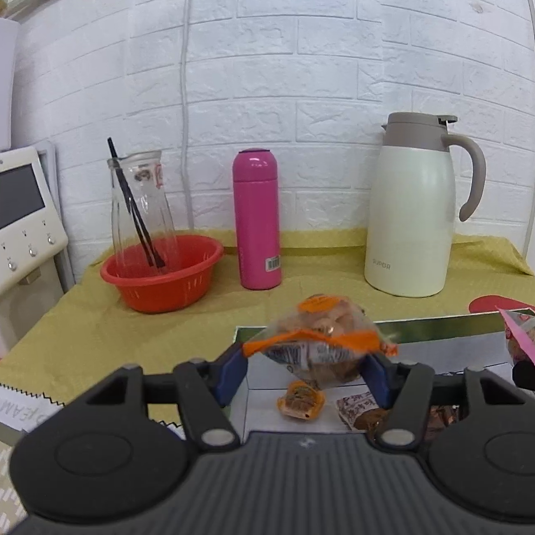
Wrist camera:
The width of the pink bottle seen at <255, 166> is 6.1 cm.
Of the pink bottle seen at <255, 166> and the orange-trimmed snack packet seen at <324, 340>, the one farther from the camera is the pink bottle.
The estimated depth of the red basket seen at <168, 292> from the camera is 35.4 cm.
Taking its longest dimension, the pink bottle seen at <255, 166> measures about 19.9 cm.
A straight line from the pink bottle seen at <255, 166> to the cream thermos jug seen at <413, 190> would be 21.1 cm long.
